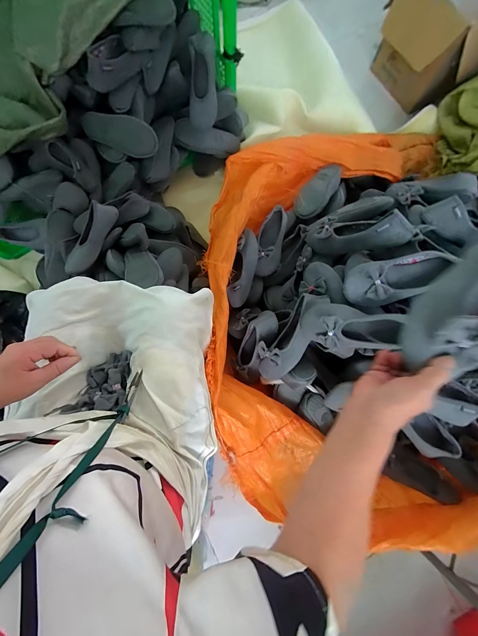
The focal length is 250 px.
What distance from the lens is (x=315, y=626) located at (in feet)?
0.70

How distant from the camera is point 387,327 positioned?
20.17 inches

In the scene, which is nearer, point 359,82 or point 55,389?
point 55,389

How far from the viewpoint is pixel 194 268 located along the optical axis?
2.802 ft

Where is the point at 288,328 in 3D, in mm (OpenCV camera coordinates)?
(122, 31, 650)

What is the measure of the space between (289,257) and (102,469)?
73.7cm

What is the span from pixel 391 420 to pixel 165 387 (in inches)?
13.58

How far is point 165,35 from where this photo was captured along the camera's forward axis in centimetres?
73.6

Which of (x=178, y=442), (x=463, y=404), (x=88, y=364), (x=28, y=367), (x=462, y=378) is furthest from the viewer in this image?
(x=462, y=378)

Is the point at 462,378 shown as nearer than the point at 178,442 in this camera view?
No

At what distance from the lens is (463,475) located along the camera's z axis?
67.3 cm

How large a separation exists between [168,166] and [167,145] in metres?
0.06

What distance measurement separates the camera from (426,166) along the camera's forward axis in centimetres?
96.0

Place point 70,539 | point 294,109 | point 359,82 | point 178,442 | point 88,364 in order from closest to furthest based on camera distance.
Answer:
1. point 70,539
2. point 178,442
3. point 88,364
4. point 294,109
5. point 359,82

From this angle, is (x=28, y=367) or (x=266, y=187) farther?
(x=266, y=187)

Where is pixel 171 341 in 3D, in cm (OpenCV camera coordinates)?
(-12.4, 4.4, 45.3)

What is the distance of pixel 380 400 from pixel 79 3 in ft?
3.54

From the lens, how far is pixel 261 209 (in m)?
0.93

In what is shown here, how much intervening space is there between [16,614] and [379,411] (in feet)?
1.08

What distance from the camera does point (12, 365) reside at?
1.088 ft

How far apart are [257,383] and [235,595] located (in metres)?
0.54

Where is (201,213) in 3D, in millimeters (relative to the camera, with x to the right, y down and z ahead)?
(-149, -402, 996)

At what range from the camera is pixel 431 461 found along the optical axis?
0.72m
